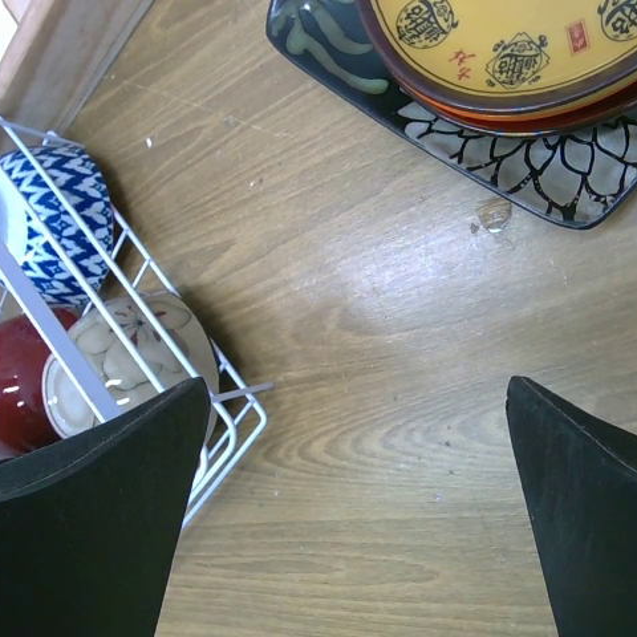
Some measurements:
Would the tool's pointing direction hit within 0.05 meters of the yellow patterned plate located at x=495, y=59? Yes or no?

No.

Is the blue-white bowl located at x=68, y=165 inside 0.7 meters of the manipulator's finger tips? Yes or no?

Yes.

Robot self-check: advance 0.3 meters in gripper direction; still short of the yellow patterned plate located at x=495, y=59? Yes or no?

No.

